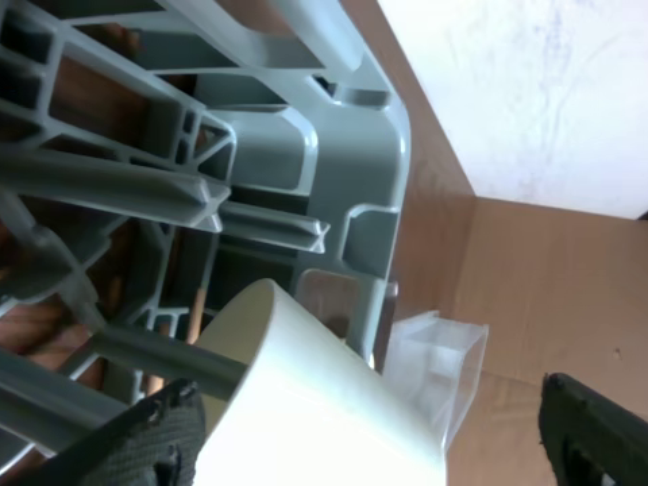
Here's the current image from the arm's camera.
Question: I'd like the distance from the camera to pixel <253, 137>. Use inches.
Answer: 8.1 in

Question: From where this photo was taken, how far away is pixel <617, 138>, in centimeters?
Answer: 50.9 cm

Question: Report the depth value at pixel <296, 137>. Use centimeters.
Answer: 19.3 cm

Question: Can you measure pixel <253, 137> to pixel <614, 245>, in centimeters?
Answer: 97.6 cm

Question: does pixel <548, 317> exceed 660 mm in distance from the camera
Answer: yes

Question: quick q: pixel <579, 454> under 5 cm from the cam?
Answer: no

